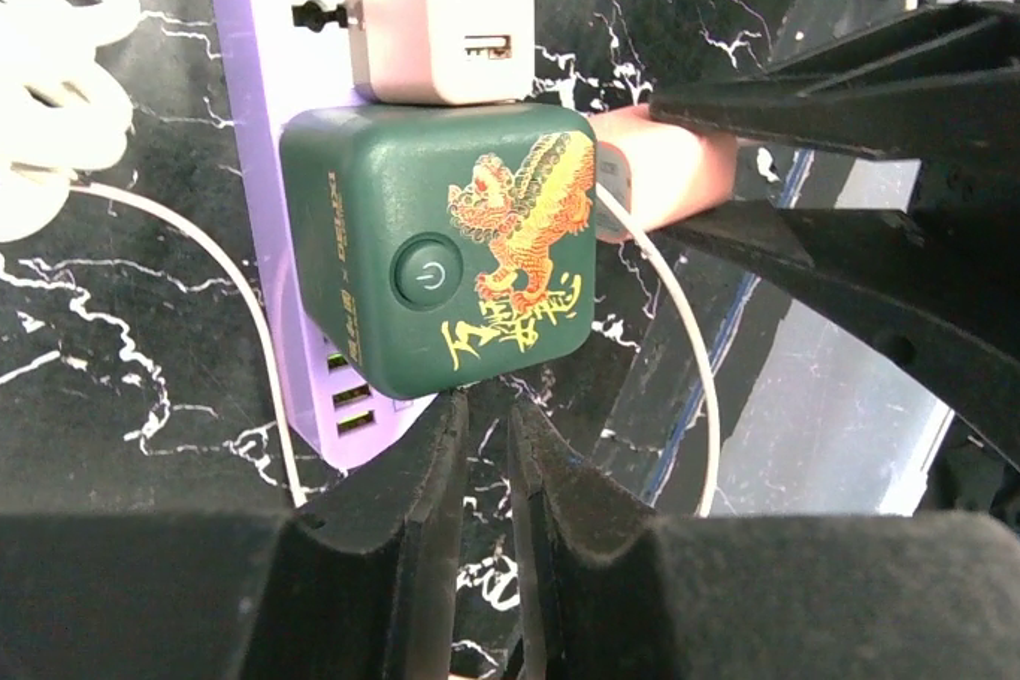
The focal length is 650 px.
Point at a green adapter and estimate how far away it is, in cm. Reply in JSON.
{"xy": [438, 193], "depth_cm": 12.1}
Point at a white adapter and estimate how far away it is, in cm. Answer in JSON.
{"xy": [442, 33], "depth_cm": 12.8}
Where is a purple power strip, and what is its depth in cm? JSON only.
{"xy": [288, 73], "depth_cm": 14.9}
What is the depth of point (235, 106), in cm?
17.2
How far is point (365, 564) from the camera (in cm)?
4.6
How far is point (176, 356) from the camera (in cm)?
18.9
